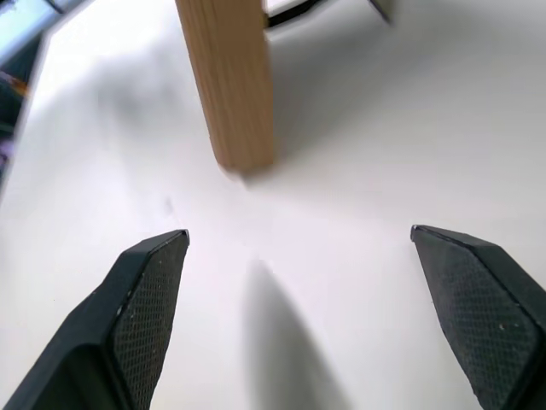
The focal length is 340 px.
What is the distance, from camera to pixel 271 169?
16.3 centimetres

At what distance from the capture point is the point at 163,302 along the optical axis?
79mm

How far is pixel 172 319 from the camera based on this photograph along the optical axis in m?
0.088

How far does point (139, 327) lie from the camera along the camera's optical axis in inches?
2.59

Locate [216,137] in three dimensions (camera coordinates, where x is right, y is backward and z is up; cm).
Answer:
(-2.3, -14.6, 2.9)

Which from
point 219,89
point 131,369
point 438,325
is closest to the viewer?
point 131,369

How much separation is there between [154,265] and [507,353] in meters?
0.073

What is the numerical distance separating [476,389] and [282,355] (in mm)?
60

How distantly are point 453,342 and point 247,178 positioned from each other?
11.2cm

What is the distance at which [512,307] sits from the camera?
0.061m

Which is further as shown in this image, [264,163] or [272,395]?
[264,163]

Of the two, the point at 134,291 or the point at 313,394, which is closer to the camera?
the point at 134,291

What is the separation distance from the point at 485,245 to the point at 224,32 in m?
0.103

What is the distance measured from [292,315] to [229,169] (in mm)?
70

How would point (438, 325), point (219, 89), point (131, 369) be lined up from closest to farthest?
point (131, 369), point (438, 325), point (219, 89)

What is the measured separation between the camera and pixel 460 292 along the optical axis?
0.259 ft

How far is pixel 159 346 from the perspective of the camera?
2.95 inches

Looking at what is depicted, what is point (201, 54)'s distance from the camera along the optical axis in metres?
0.122

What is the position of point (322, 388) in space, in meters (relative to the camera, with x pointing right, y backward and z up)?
(0.017, -0.104, -0.057)

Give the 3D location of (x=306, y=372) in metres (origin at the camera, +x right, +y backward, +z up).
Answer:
(0.012, -0.109, -0.055)

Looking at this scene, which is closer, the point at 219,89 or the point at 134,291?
the point at 134,291

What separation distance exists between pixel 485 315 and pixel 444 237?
0.021 m

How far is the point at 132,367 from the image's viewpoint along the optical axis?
6.3 cm
